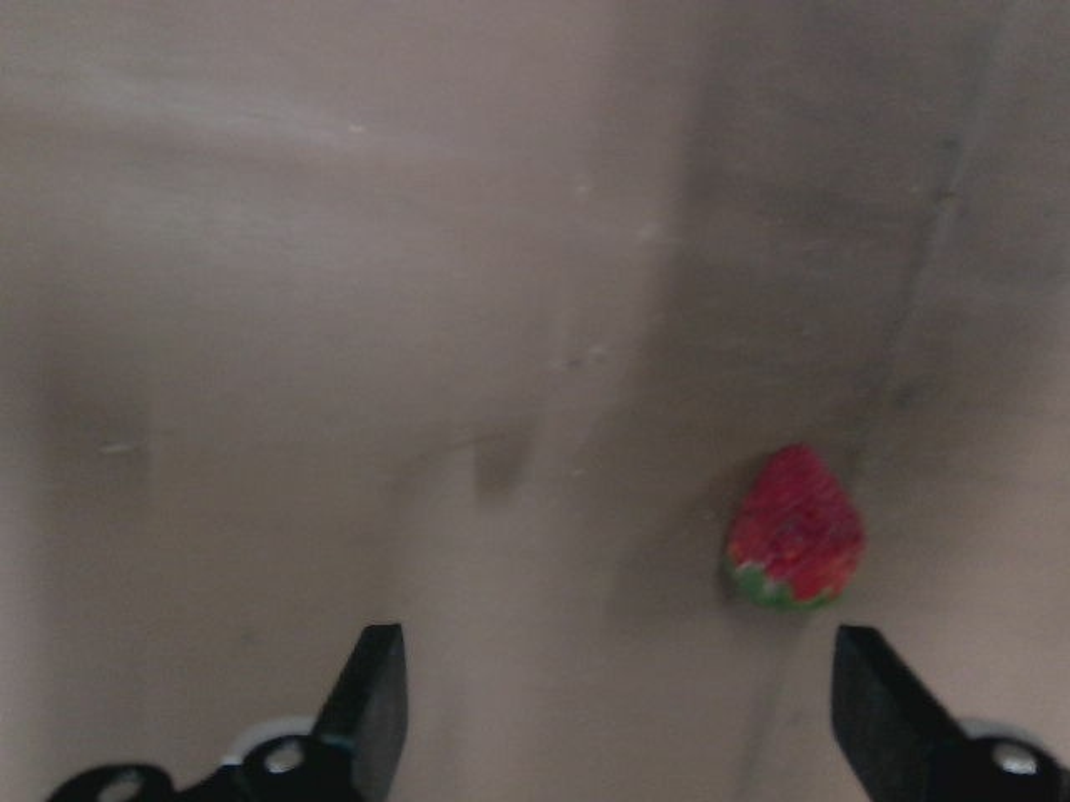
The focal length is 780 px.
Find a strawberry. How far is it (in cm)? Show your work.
Position in the image: (796, 538)
Endpoints: (758, 603), (834, 476)
Span in the image = √((834 − 758)² + (603 − 476)²) = 148 px
Physical span ≈ 3.7 cm
Depth = focal length × physical span / span in the image = 780 × 3.7 / 148 = 19.5 cm
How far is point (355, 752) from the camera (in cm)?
10.0
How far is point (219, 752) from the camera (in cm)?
20.0
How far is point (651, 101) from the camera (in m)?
0.169
